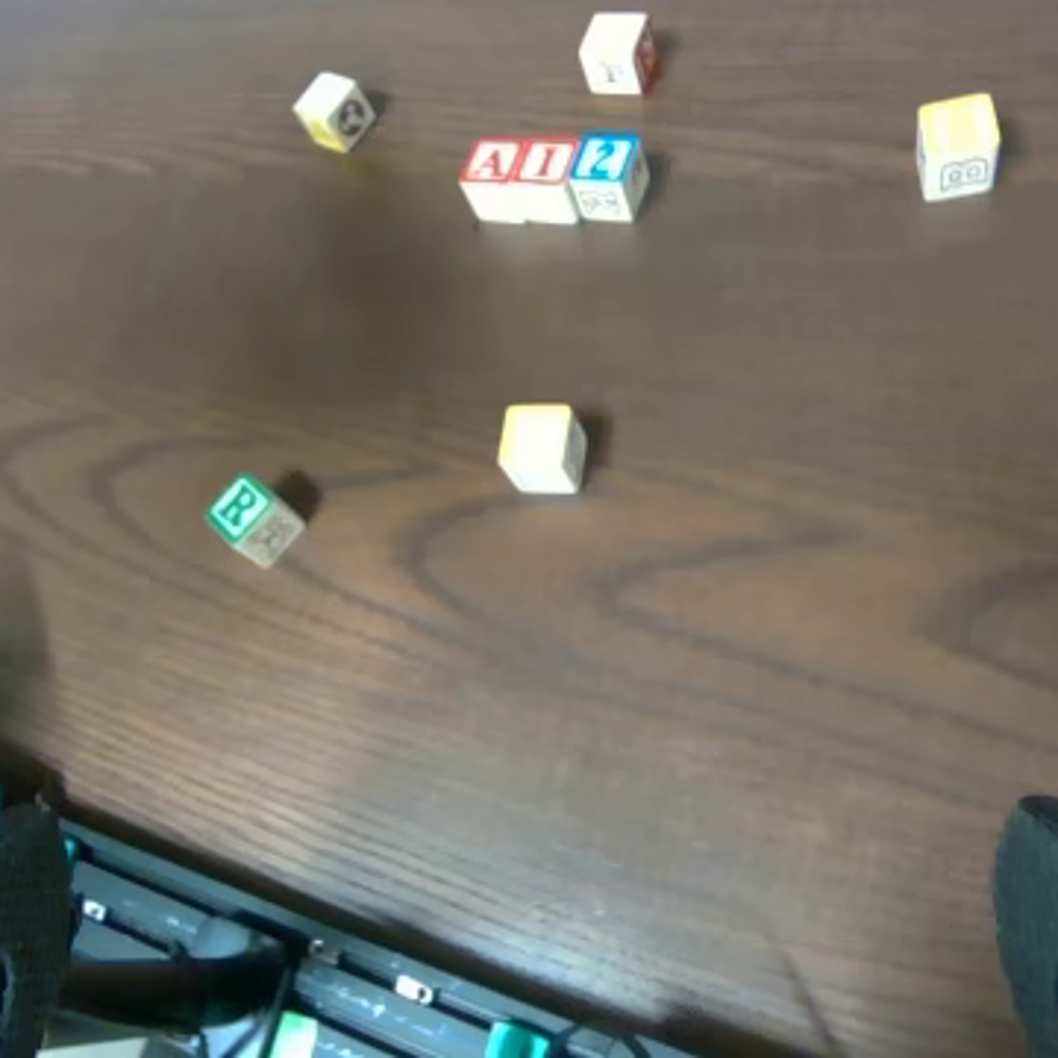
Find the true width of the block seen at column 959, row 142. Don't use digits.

Three centimetres

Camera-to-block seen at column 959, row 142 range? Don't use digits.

Forty-one centimetres

